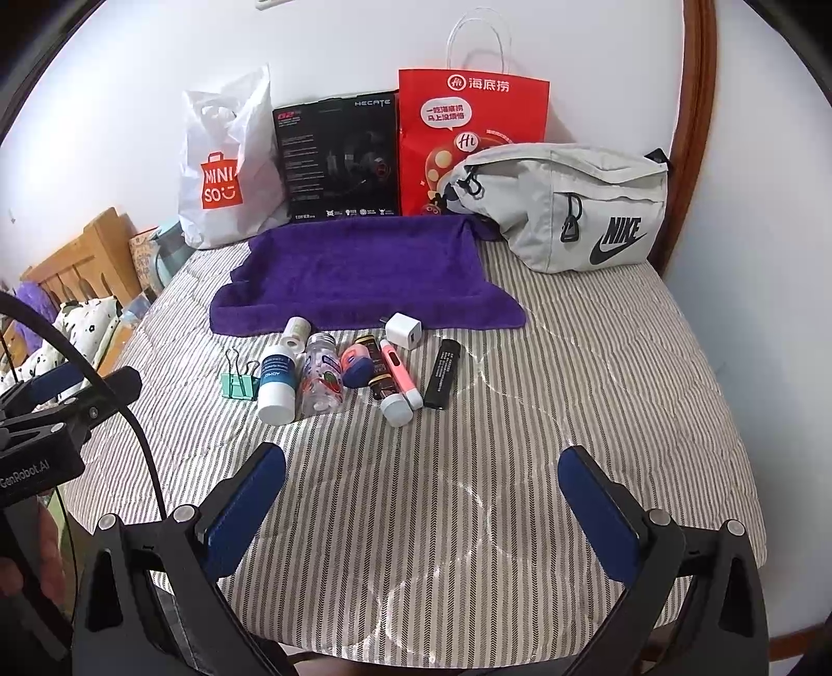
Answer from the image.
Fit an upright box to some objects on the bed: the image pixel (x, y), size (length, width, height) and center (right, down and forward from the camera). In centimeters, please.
white bottle: [276, 401], [7.3, 3.8, 3.4], [-13.0, 4.5, 28.8] cm
clear plastic bottle: [321, 386], [7.9, 4.2, 3.7], [-8.8, 3.0, 29.8] cm

